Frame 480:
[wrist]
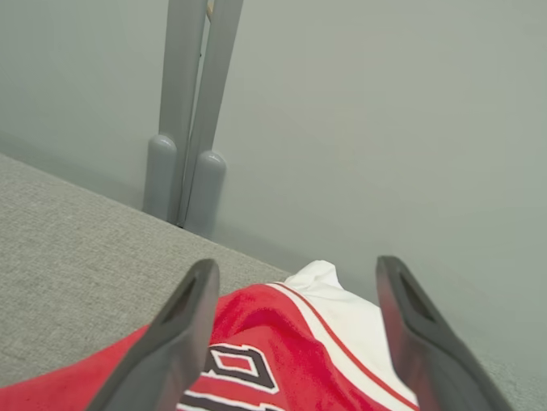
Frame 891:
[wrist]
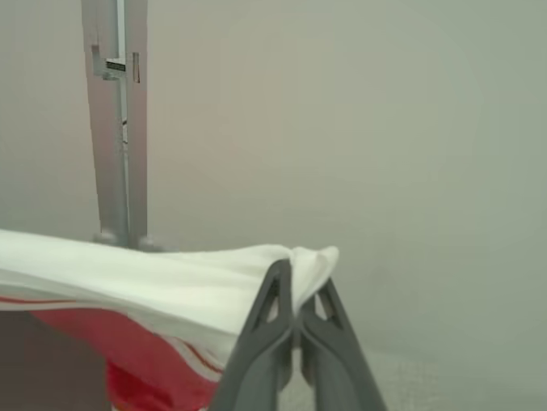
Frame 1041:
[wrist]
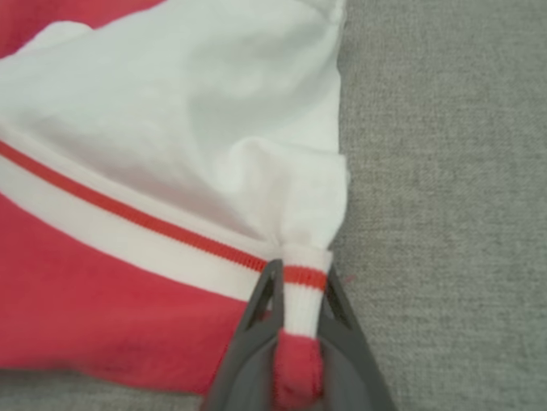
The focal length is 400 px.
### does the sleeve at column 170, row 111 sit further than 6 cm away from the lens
yes

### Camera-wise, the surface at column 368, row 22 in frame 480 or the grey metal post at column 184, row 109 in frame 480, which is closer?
surface at column 368, row 22 in frame 480

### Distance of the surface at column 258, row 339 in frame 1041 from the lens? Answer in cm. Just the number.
7.4

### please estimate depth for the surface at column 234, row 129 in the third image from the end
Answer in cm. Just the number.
51.2

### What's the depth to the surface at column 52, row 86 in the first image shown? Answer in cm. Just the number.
52.7

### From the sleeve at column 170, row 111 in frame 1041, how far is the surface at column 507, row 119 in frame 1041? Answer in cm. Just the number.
10.3

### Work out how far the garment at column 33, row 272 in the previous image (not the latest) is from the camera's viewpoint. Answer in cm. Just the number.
12.9

